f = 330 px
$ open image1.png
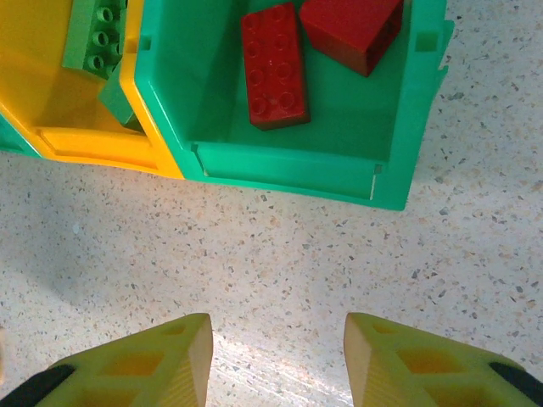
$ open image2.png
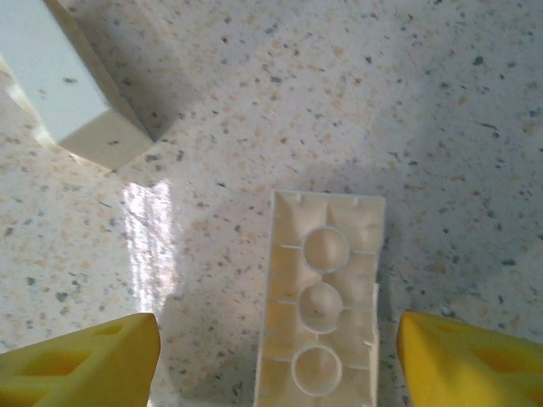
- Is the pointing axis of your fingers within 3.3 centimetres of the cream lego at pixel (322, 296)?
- yes
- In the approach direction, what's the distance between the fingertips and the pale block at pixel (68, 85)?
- 2.9 centimetres
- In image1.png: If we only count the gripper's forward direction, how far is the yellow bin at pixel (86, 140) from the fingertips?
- 13.3 centimetres
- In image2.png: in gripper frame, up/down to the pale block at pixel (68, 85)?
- 6.2 centimetres up
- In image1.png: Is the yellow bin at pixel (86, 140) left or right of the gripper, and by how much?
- 11.8 centimetres to the left
